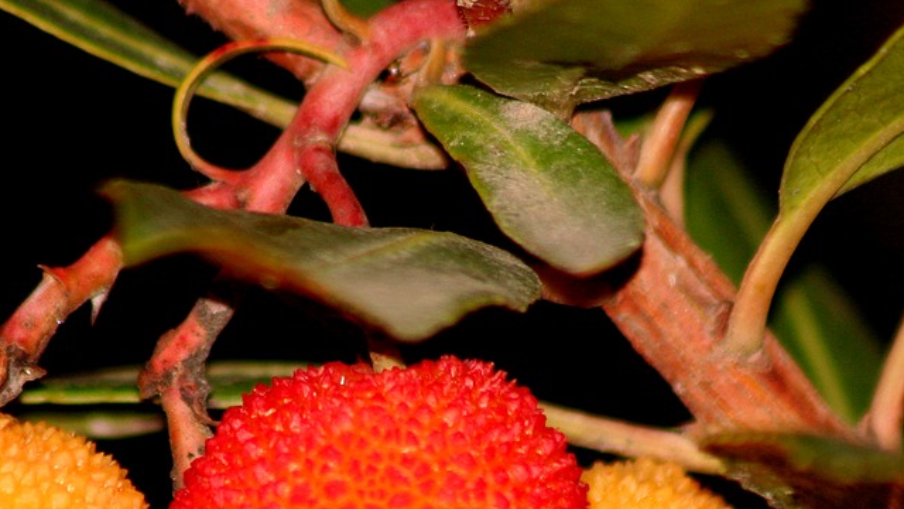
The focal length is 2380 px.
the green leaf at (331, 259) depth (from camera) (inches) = 3.8
